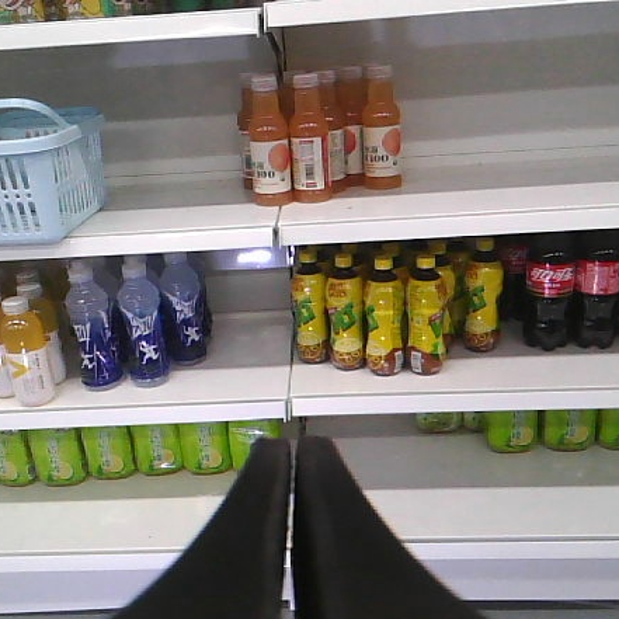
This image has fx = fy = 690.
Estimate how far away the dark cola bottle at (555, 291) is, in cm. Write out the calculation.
Actual size ~ 7.3 cm
Opposite edges: (526, 290), (571, 292)
Apparent size = sqrt((571 - 526)**2 + (292 - 290)**2) = 45 px
Distance = focal length * actual size / apparent size = 690 * 7.3 / 45 = 111.9 cm
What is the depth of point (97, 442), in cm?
135.5
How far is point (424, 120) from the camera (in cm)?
128.7
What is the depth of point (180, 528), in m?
1.251
